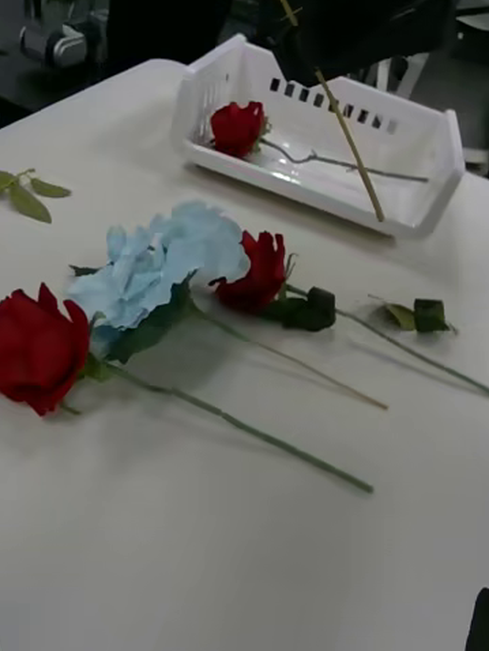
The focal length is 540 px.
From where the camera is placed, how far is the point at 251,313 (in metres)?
0.530

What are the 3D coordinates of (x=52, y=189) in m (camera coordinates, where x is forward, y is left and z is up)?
(0.607, 0.219, 0.154)

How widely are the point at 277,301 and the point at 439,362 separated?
0.596 feet

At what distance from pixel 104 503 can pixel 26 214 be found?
0.344m

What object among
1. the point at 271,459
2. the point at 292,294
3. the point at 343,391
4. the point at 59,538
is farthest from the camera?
the point at 292,294

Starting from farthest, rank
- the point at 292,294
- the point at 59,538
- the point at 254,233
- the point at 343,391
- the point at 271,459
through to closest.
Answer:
1. the point at 254,233
2. the point at 292,294
3. the point at 343,391
4. the point at 271,459
5. the point at 59,538

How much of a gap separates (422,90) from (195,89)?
5.252 ft

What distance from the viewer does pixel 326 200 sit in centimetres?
69.5

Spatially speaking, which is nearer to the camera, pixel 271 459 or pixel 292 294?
pixel 271 459

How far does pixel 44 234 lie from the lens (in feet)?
1.778

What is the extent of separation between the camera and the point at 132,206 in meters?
0.624

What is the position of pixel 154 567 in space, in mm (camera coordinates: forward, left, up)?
(324, 56, -150)

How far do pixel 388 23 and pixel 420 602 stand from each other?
1.172ft

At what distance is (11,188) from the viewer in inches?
23.05

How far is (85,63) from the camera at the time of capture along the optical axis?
2409 mm

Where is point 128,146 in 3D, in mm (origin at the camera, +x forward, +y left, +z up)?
(733, 158, 245)

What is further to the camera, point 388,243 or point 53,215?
point 388,243

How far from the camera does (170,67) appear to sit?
1019 millimetres

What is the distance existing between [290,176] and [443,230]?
0.239 meters

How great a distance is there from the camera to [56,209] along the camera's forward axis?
1.904 feet

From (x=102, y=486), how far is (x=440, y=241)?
23.58 inches

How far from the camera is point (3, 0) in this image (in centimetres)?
345.7

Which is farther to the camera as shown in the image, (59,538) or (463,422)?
(463,422)
